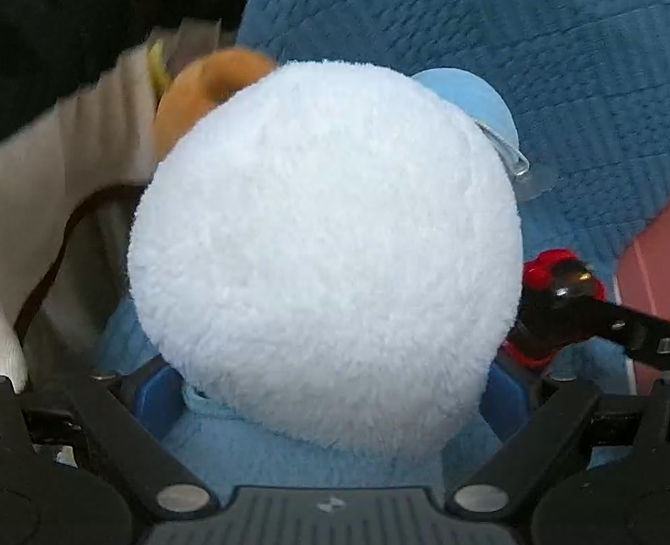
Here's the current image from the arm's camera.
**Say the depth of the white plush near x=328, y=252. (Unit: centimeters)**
10.3 centimeters

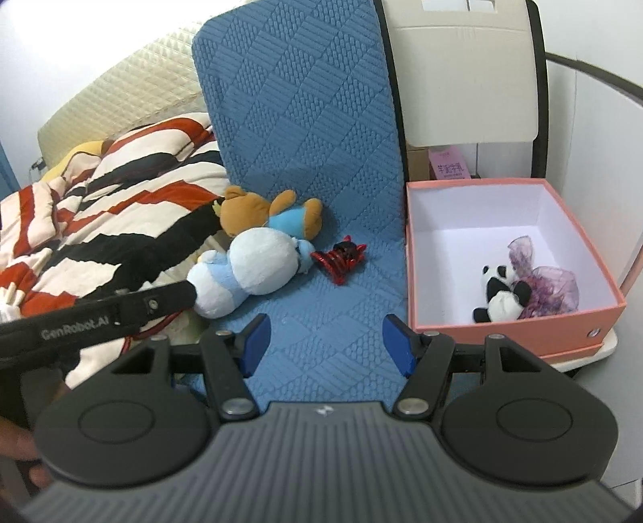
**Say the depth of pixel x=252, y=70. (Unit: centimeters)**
44.0 centimeters

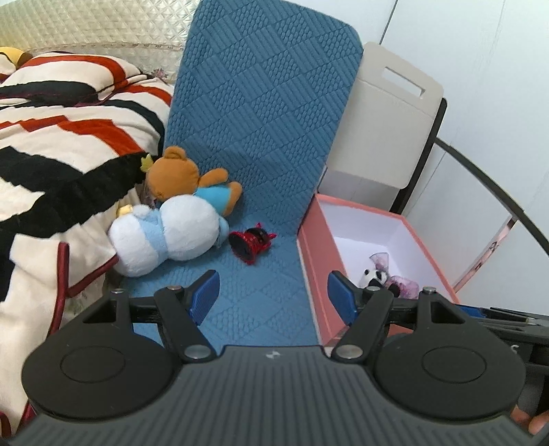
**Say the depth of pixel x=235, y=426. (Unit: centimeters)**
3.7 centimeters

